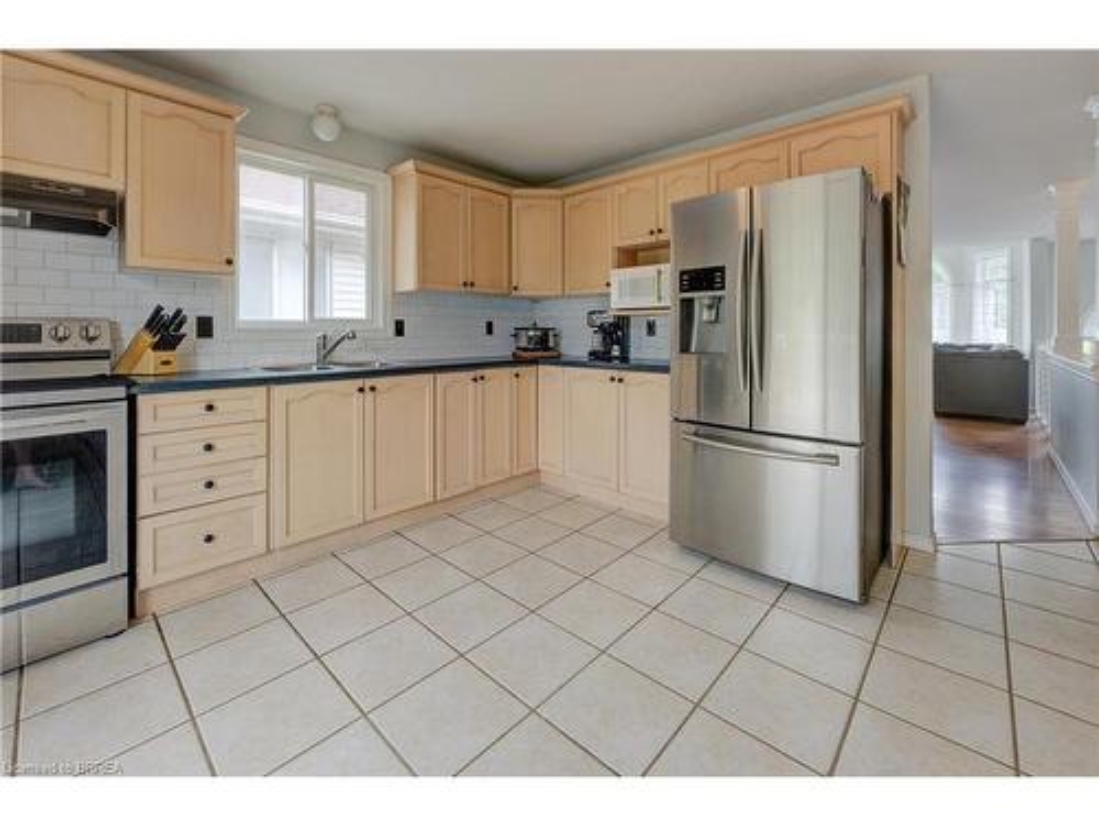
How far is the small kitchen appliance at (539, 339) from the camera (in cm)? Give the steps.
Edges: (512, 340), (559, 340)
Actual span: about 36.6 cm
Span in pixels = 559 - 512 = 47 px
Focal length: about 530 px
Distance = focal length * actual span / span in pixels = 530 * 36.6 / 47 = 412.7 cm
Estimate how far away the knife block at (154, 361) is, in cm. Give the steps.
Edges: (134, 367), (178, 366)
Actual span: about 19.8 cm
Span in pixels = sqrt((178 - 134)^2 + (367 - 366)^2) = 44 px
Distance = focal length * actual span / span in pixels = 530 * 19.8 / 44 = 238.5 cm
